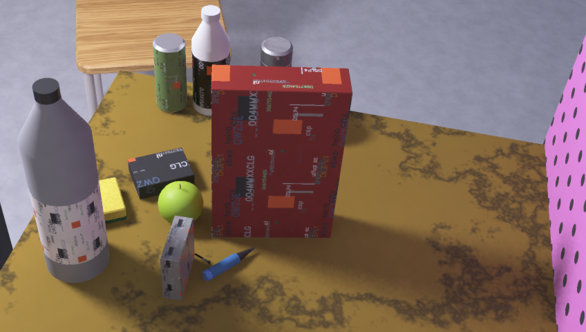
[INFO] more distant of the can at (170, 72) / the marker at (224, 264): the can
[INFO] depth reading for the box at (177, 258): 102.1 cm
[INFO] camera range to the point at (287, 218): 114.2 cm
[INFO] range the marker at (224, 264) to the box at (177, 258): 10.5 cm
